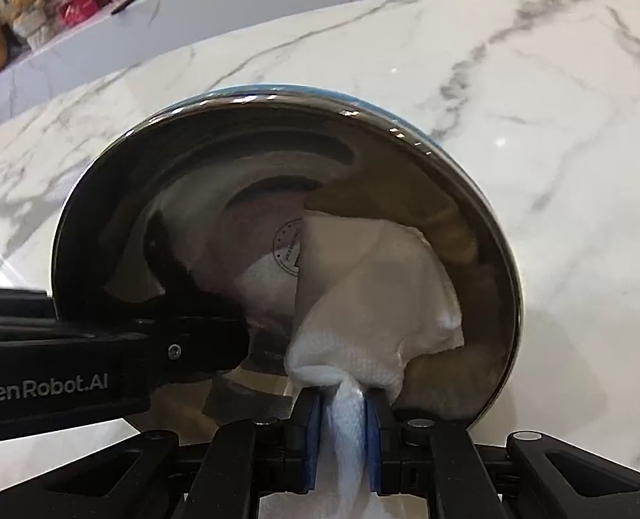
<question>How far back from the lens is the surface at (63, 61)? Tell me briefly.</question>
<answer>About 162.4 centimetres.</answer>
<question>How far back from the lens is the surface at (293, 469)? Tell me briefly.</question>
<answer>About 9.3 centimetres.</answer>
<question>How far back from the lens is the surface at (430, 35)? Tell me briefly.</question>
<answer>About 35.6 centimetres.</answer>
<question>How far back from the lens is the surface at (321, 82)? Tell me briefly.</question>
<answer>About 35.2 centimetres.</answer>
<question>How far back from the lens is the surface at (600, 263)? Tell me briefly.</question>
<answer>About 18.2 centimetres.</answer>
